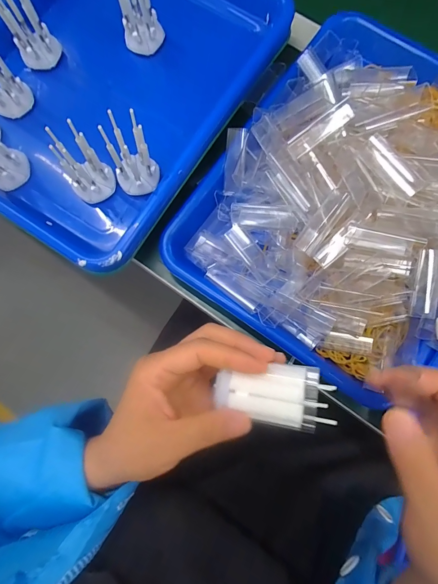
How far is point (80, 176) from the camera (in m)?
0.26
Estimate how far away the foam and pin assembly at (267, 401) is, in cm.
19.7
